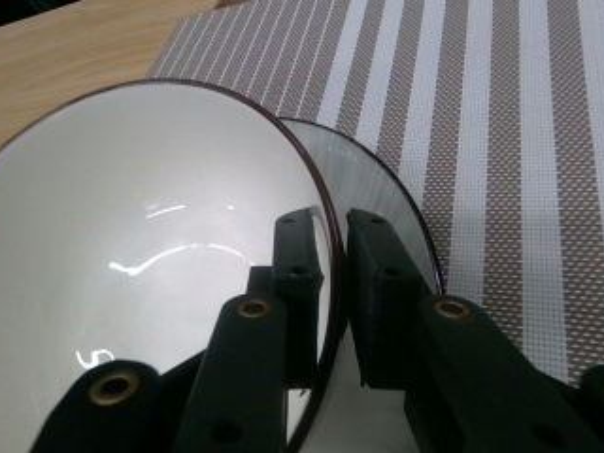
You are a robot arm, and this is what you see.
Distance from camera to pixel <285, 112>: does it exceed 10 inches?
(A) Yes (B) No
(B) No
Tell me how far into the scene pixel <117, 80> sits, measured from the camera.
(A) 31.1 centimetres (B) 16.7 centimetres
(A) 31.1 centimetres
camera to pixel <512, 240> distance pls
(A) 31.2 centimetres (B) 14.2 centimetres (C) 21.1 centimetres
(B) 14.2 centimetres
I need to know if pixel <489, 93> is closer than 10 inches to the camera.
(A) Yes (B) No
(A) Yes
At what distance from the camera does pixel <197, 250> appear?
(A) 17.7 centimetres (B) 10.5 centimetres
(A) 17.7 centimetres
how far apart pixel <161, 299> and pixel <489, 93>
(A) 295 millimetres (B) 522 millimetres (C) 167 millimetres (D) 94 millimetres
(C) 167 millimetres
